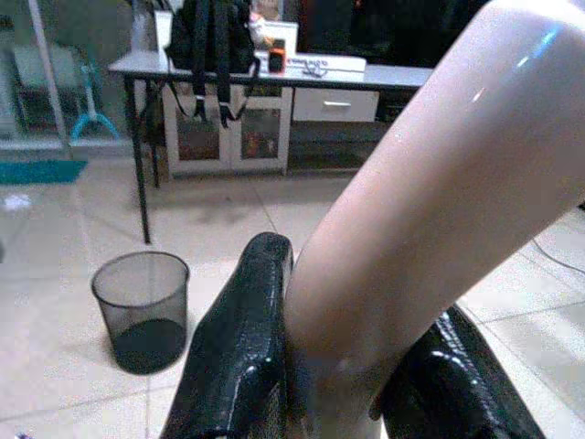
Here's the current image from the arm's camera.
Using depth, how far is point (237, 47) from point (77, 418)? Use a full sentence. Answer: Point (237, 47) and point (77, 418) sit about 108.8 cm from each other.
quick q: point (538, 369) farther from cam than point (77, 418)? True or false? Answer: True.
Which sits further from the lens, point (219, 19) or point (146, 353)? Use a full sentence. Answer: Of point (146, 353) and point (219, 19), the more distant from the viewpoint is point (219, 19).
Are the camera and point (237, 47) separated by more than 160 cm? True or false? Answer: False.
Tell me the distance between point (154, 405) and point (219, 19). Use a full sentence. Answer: A string stretched from point (154, 405) to point (219, 19) would measure 102.6 cm.
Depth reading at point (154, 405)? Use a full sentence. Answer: Point (154, 405) sits 87.1 cm from the camera.
